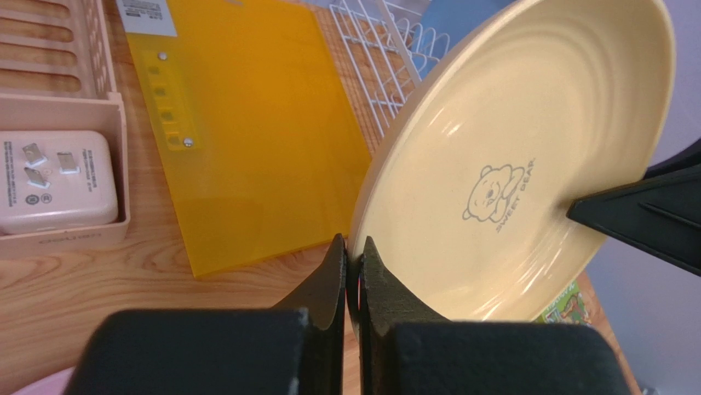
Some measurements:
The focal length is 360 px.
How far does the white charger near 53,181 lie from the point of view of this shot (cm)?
20.1 centimetres
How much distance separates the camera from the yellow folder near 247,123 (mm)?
351 millimetres
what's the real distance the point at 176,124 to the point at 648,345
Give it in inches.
32.5 inches
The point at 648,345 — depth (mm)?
635 millimetres
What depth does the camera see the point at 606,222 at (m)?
0.207 metres
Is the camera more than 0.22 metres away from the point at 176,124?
yes
